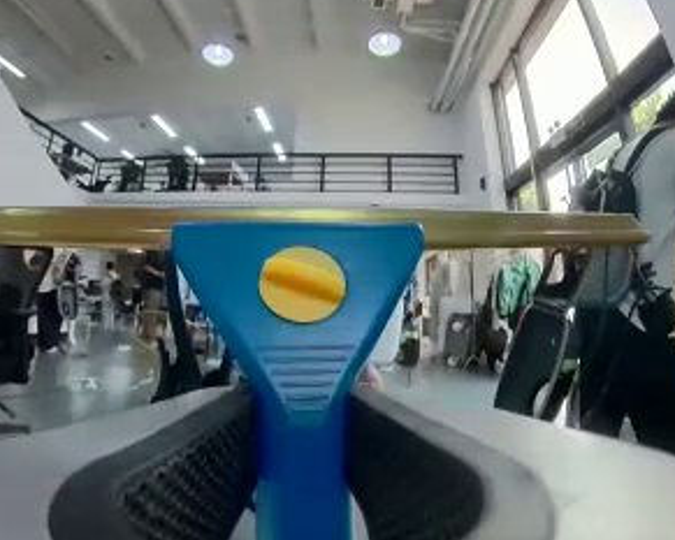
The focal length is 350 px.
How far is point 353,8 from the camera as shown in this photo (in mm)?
5045

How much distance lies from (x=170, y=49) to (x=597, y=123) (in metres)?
7.583

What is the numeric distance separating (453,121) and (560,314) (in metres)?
6.170

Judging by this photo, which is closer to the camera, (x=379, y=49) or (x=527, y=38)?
(x=527, y=38)

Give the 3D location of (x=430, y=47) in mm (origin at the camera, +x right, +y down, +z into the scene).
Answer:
(1783, -3988, 5543)

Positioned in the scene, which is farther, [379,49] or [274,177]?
[274,177]

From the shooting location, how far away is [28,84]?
5.827 meters

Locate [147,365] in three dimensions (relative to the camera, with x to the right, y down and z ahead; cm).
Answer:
(-212.7, 114.2, 367.1)

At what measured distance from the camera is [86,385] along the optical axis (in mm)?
2529

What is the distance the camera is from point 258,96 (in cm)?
628.8

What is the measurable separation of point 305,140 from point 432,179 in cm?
250.5

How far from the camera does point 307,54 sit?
6.163 meters

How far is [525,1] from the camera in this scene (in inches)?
133.62

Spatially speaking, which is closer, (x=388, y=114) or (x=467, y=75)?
(x=467, y=75)

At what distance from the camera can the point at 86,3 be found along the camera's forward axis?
4.102m

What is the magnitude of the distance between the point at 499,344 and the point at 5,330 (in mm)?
4935

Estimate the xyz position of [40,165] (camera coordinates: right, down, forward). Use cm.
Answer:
(-388.1, -124.3, 352.7)

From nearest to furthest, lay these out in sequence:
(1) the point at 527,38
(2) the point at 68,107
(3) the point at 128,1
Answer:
(1) the point at 527,38 → (3) the point at 128,1 → (2) the point at 68,107

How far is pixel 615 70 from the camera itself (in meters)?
2.500

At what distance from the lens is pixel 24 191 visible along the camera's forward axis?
10.795ft

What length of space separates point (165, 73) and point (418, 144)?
547.6 centimetres

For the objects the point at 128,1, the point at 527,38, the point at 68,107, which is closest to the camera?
the point at 527,38

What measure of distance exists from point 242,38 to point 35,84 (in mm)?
5442
